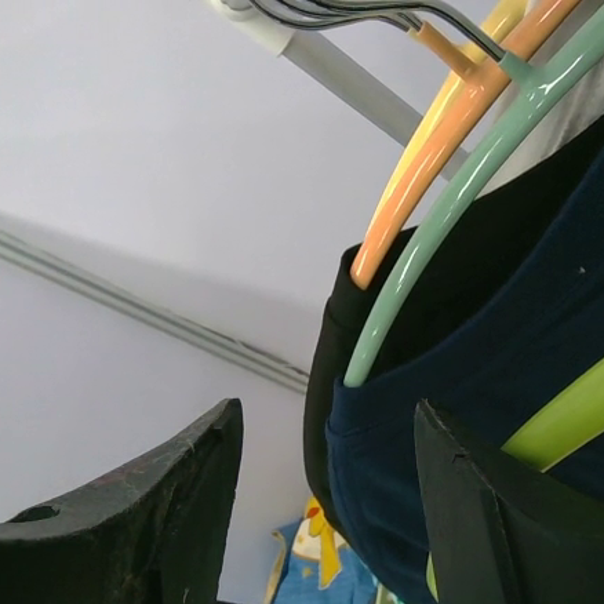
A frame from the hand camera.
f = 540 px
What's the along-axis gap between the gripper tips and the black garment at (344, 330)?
4.9 centimetres

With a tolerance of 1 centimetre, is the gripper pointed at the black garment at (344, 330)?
No

